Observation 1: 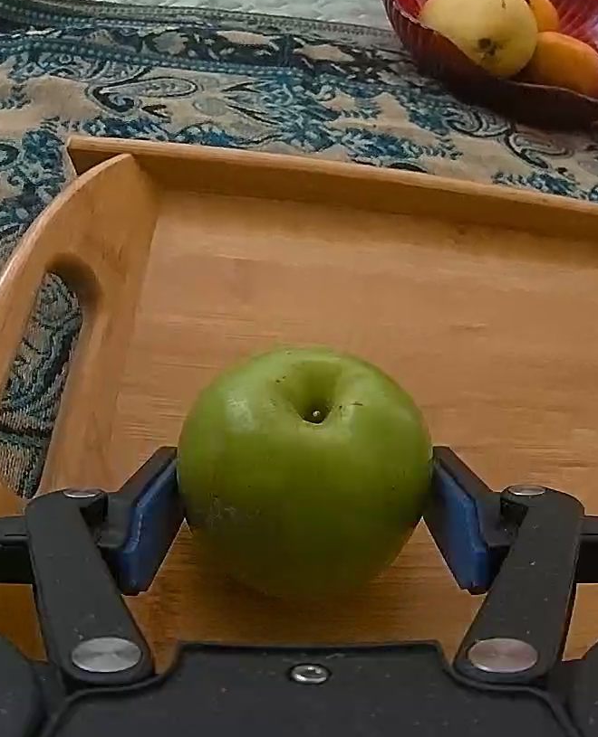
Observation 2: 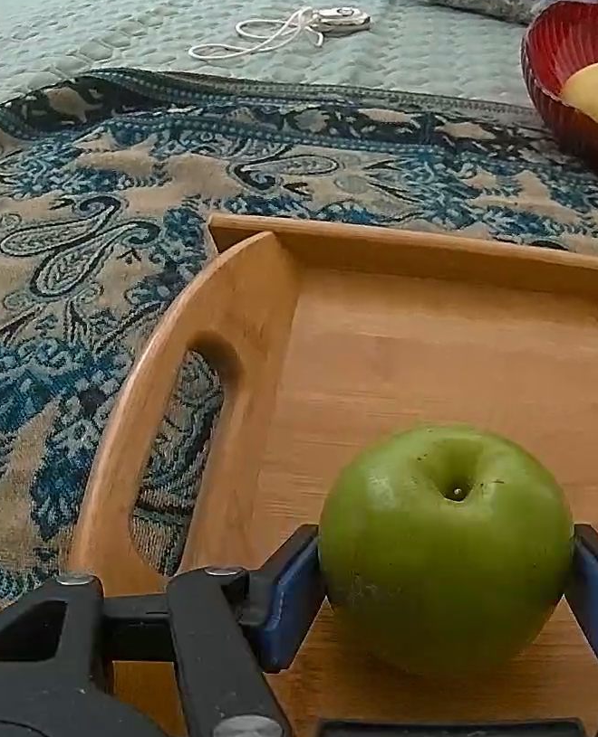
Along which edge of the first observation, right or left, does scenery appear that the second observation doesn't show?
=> right
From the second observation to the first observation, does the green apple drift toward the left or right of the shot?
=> left
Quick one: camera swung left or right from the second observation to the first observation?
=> right
